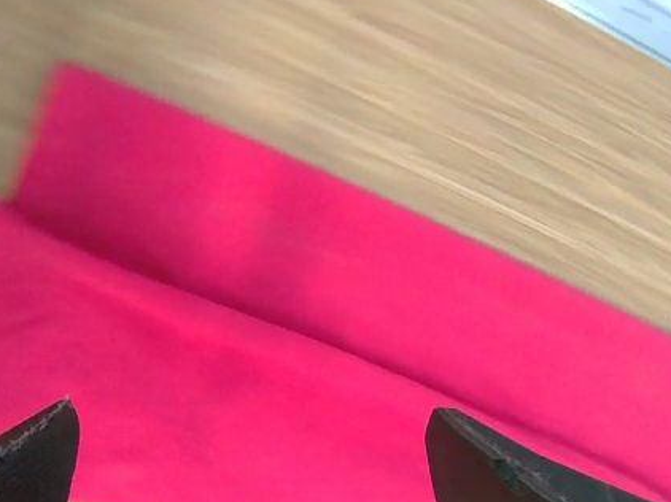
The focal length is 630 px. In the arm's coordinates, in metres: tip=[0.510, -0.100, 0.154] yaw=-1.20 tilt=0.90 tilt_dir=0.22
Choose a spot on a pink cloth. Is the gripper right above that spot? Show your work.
Pink cloth: pixel (255, 329)
Where the gripper would land: (201, 384)
Offset right in the image ≈ 0.024 m
Offset up in the image ≈ 0.025 m
Image right, in the arm's axes = (cos(yaw), sin(yaw)) = (cos(-1.20), sin(-1.20)) = (0.362, -0.932)
Image up, in the arm's axes = (-sin(yaw), cos(yaw)) = (0.932, 0.362)
Move = offset right × image right + offset up × image up = 0.024 × (0.362, -0.932) + 0.025 × (0.932, 0.362) = (0.032, -0.013) m
Target = tip + move = (0.510, -0.100) + (0.032, -0.013) = (0.542, -0.113) m
Length of the move = √(0.032² + (-0.013)²) = 0.035 m
Lined up (within 0.02 m)? 0.035 ≥ 0.02, so no
